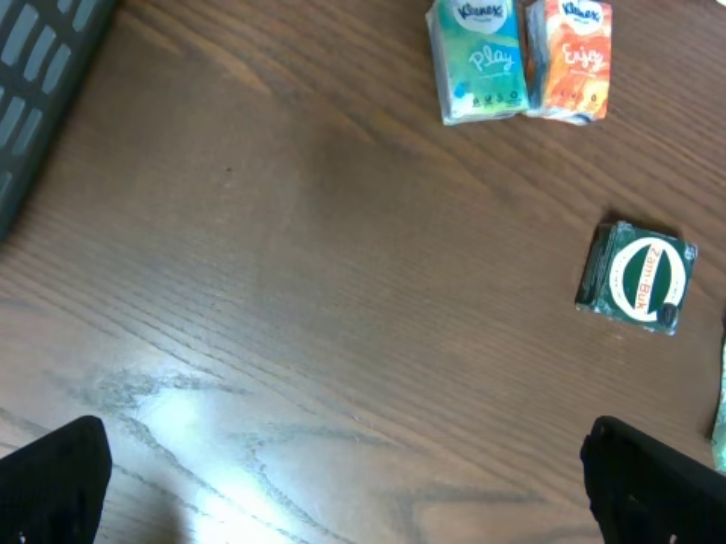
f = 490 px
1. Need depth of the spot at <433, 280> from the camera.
335 millimeters, roughly.
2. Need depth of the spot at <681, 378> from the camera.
366 millimeters, roughly.
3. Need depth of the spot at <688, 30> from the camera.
359 millimeters, roughly.
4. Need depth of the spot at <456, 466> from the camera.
341 millimeters, roughly.
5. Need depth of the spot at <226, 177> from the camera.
312 millimeters, roughly.
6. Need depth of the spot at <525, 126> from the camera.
342 millimeters, roughly.
